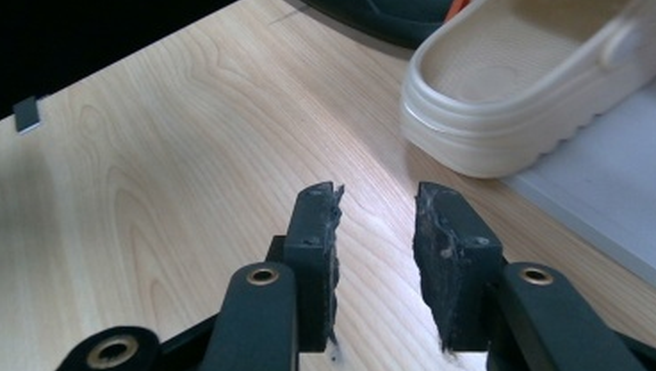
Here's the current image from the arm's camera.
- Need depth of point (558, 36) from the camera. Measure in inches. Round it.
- 9 inches
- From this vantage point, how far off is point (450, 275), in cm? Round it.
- 8 centimetres
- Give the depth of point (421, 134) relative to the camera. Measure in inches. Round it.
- 8 inches
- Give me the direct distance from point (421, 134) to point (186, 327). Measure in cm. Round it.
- 17 centimetres
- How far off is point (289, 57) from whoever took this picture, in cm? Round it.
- 34 centimetres
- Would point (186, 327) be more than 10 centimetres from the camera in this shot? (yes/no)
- yes
